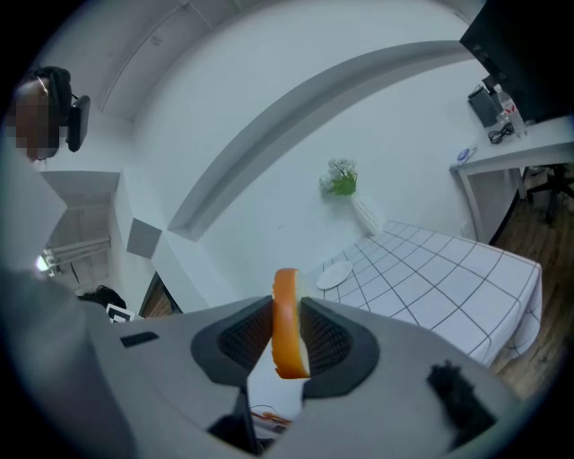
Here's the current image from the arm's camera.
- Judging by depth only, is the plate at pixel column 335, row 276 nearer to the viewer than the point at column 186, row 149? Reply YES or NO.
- YES.
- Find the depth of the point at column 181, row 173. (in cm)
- I'd estimate 61.2 cm.
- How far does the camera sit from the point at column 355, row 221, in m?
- 0.619 m or so.
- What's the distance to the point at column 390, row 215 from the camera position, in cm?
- Roughly 57.4 cm.
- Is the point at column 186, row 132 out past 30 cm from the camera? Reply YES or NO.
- YES.
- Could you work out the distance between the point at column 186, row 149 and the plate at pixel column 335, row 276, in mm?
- I'd say 966 mm.
